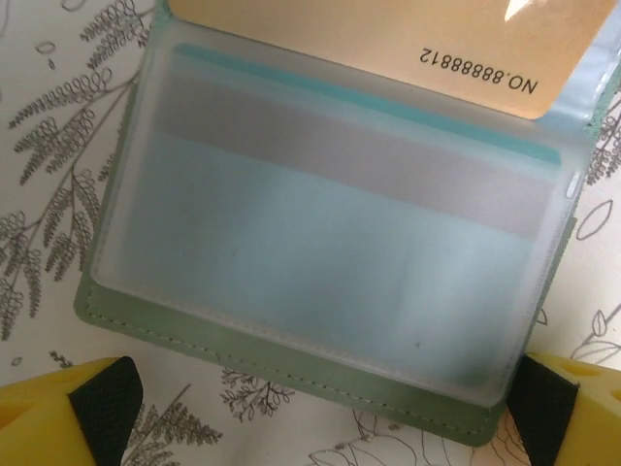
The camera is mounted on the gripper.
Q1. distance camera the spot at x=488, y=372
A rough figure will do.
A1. About 3 inches.

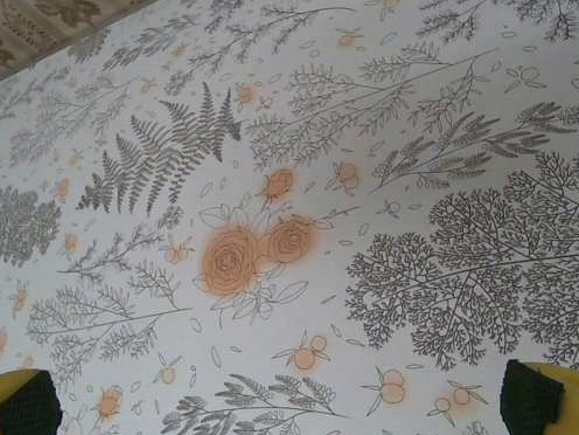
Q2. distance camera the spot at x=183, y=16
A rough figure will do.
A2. About 15 inches.

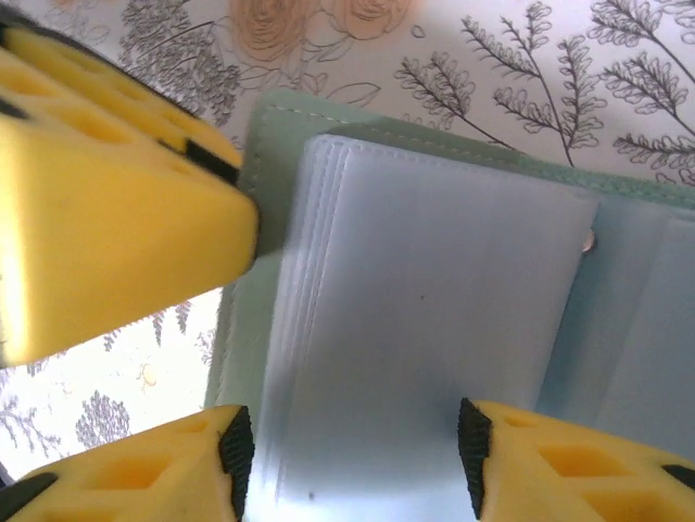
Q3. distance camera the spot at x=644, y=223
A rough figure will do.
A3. About 3 inches.

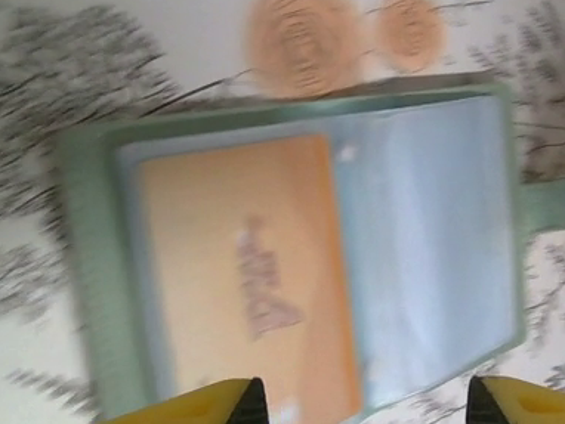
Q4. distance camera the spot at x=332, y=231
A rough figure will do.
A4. About 7 inches.

